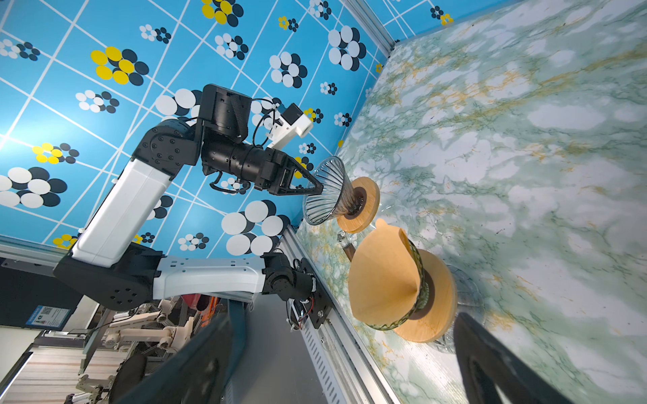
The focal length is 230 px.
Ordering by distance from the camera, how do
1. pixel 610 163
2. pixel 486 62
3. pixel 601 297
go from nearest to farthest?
pixel 601 297, pixel 610 163, pixel 486 62

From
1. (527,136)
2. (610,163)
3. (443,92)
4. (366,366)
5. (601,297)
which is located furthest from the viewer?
(443,92)

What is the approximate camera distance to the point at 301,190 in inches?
15.70

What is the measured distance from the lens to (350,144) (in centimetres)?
74.9

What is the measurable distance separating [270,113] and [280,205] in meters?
0.304

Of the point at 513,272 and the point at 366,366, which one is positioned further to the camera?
the point at 366,366

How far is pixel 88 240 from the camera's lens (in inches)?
13.59

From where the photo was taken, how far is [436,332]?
239mm

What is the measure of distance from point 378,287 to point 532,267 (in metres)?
0.197

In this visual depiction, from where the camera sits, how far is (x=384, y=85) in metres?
0.737

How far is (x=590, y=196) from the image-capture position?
271 millimetres

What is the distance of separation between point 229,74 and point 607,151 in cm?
79.9

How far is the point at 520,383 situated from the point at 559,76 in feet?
1.523

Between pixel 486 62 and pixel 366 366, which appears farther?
pixel 486 62

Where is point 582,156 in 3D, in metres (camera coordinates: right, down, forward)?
(0.310, -0.049, 0.291)

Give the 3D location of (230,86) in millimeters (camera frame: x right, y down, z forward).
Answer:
(-326, -304, 661)

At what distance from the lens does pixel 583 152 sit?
29.1 centimetres

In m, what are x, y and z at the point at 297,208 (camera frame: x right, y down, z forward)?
(-0.171, 0.045, 0.874)

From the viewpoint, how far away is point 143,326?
3.557 feet

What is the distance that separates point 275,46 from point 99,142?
0.520 metres

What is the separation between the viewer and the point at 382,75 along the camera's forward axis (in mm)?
770

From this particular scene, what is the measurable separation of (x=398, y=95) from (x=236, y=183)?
1.863 feet

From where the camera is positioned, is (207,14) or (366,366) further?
(207,14)
